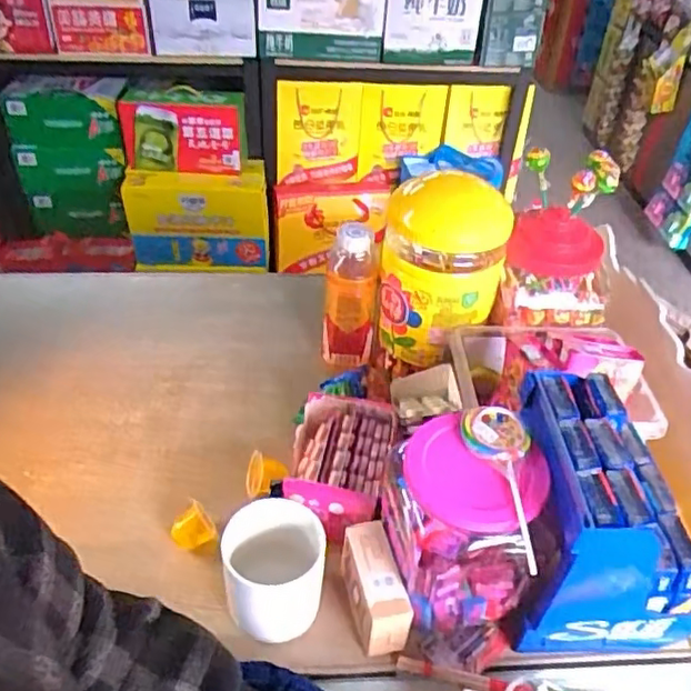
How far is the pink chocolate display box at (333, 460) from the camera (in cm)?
69.8
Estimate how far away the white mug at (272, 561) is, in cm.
59.0
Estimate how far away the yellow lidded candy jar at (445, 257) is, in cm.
78.7
